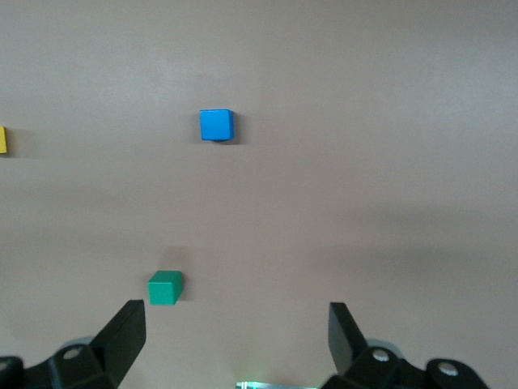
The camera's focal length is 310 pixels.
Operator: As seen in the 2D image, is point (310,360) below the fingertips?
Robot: yes
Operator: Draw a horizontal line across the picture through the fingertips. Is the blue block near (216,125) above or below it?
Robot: above
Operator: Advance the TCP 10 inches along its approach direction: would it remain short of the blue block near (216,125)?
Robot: yes
